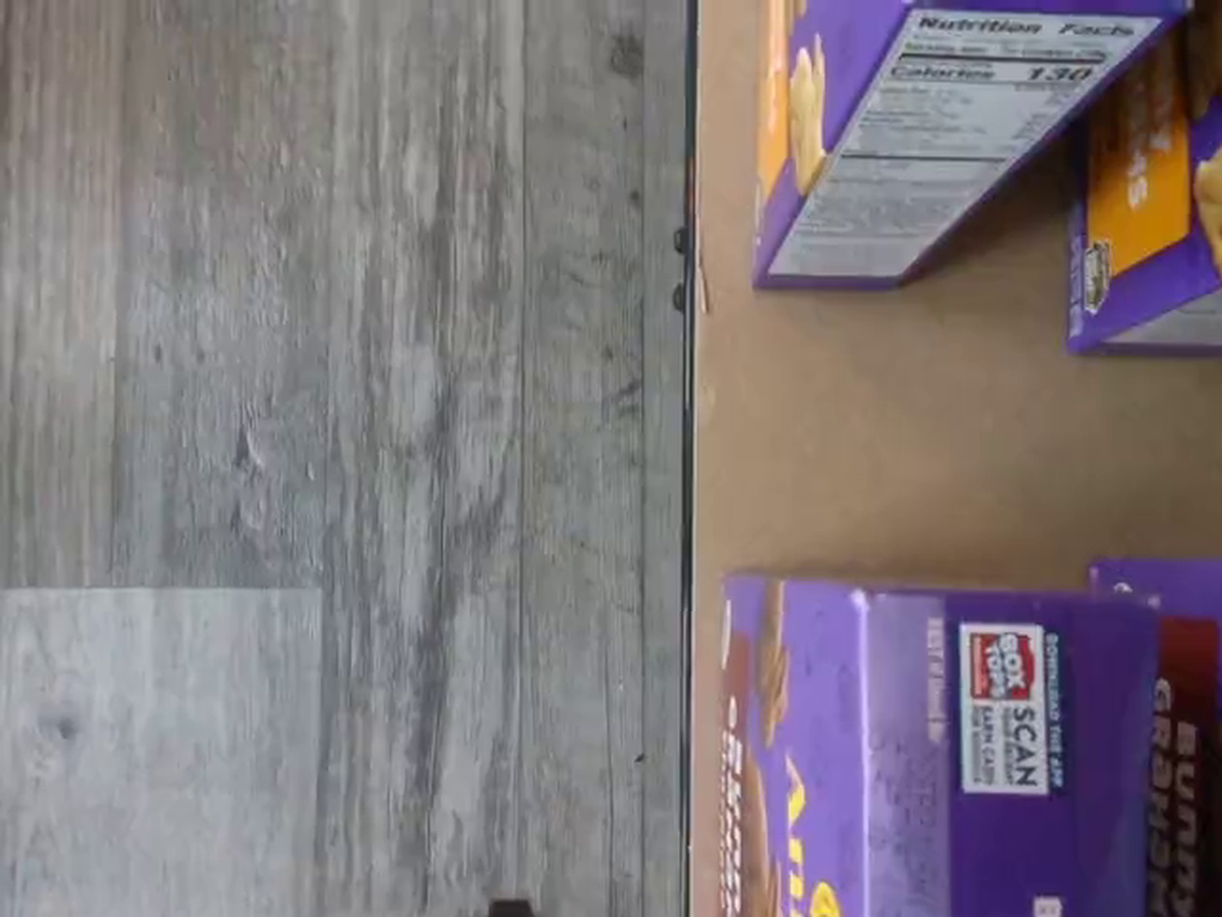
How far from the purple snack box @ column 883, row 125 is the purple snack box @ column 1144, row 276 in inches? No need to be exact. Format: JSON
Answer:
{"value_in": 5}
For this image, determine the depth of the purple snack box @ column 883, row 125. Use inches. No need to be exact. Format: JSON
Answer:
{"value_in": 9}
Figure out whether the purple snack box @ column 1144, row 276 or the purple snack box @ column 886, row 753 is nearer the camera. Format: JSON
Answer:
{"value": "purple snack box @ column 886, row 753"}
